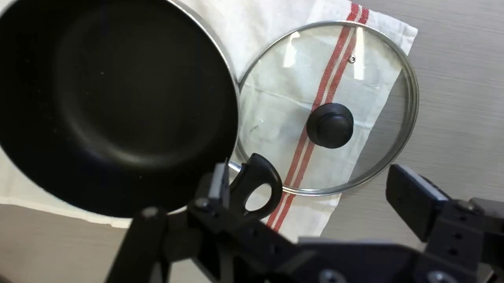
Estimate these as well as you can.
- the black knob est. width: 0.057 m
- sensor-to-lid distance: 0.388 m
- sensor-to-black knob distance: 0.356 m
